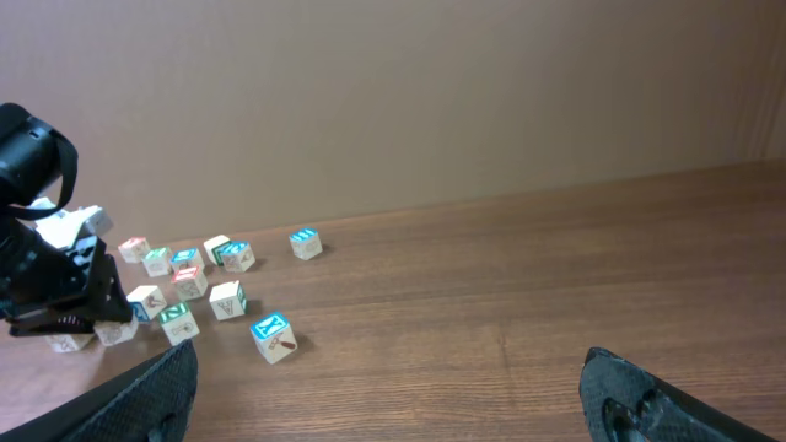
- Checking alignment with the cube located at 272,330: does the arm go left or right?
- From the hand's current position, the cube located at 272,330 is to the left.
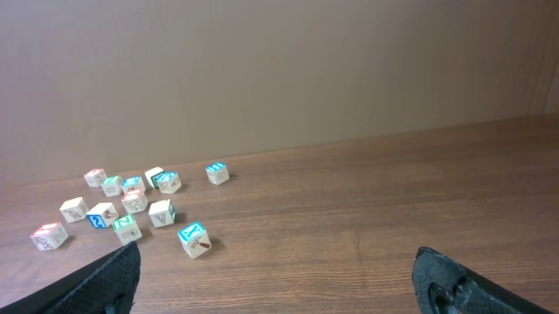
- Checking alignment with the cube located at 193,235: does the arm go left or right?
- From the hand's current position, the cube located at 193,235 is to the left.
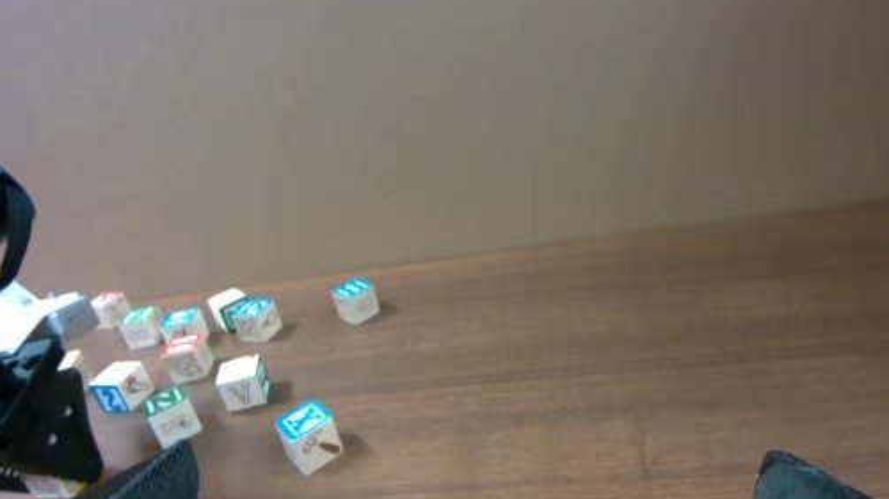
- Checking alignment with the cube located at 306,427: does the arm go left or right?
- From the hand's current position, the cube located at 306,427 is to the left.
